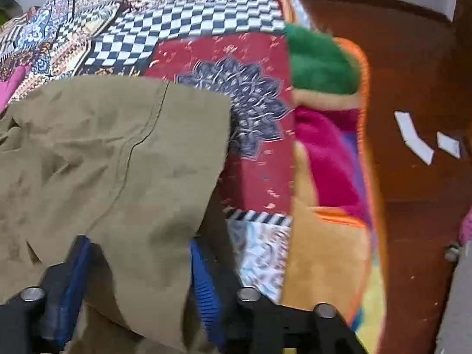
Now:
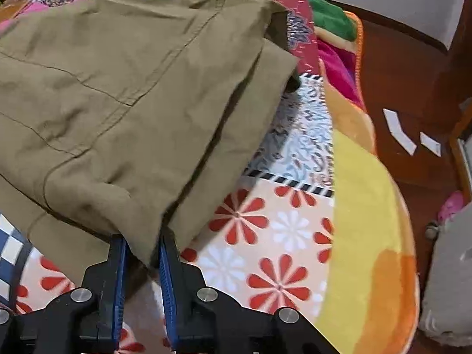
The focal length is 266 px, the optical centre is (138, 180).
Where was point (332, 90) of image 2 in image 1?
[307, 226]
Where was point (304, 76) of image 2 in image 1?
[257, 226]
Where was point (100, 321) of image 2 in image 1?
on the gripper
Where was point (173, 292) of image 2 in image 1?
on the gripper
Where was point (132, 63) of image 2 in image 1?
out of view
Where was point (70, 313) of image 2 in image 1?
on the gripper
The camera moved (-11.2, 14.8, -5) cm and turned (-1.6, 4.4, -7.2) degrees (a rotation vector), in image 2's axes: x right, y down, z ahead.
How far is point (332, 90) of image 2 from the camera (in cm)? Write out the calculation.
Match in image 1: (307, 226)
Lens distortion: too large to triangulate
Depth ≈ 23.2 cm
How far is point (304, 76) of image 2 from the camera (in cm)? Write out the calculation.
Match in image 1: (257, 226)
Lens distortion: too large to triangulate
Depth ≈ 22.9 cm
